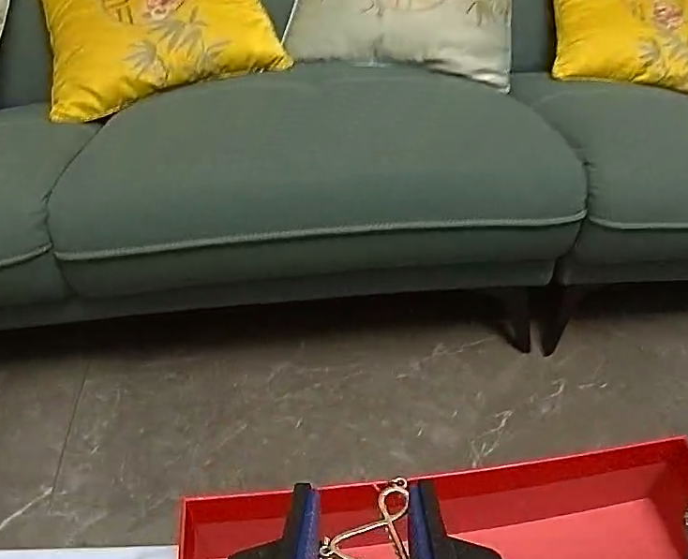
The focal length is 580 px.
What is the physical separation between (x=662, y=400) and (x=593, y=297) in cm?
29.3

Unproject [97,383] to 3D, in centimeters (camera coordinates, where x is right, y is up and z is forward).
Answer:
(-41.7, -16.4, 90.5)

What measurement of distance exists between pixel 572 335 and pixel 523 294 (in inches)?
6.34

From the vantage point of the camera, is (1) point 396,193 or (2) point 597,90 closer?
(1) point 396,193

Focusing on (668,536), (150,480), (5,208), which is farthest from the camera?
(150,480)

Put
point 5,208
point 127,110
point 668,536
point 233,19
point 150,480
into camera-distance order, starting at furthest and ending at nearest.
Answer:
point 233,19, point 127,110, point 150,480, point 5,208, point 668,536

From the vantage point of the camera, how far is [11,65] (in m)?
0.989

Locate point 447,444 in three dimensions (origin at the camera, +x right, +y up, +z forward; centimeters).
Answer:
(14.8, -23.3, 79.5)

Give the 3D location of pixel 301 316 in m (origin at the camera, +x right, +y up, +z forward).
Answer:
(-0.077, -0.065, 1.049)

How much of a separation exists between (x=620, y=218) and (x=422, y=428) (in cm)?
41.6

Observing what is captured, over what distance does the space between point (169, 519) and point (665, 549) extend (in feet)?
2.049

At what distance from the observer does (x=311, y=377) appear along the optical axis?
36.04 inches

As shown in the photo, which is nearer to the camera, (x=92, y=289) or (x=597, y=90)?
(x=92, y=289)

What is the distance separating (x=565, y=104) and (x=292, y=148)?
46.7cm

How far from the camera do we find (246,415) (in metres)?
0.850

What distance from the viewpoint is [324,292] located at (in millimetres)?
774

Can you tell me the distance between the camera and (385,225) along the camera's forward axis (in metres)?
0.702

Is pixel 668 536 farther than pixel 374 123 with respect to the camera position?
No

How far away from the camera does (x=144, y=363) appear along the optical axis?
0.948 meters

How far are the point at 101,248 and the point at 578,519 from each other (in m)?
0.614

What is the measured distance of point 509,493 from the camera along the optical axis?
245mm

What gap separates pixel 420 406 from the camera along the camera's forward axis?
861 mm

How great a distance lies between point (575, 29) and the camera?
1008 millimetres
